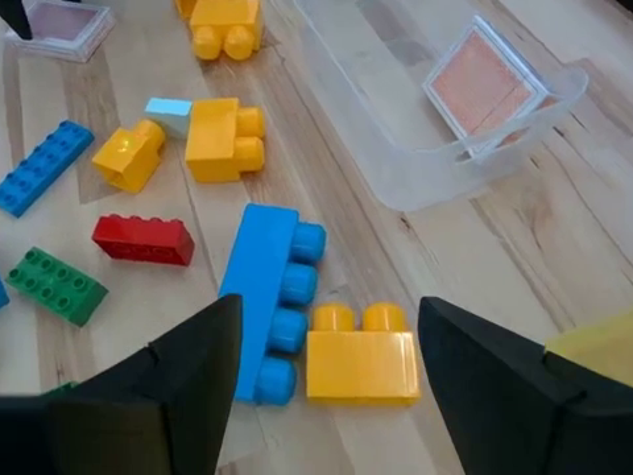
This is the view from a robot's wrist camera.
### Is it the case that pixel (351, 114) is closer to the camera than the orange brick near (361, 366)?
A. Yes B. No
B

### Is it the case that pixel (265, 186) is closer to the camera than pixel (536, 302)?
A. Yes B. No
B

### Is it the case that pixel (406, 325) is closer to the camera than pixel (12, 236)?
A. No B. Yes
B

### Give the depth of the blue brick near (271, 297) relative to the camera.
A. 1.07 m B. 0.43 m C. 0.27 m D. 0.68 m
C

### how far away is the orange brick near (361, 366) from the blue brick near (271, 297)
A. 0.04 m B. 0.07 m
B

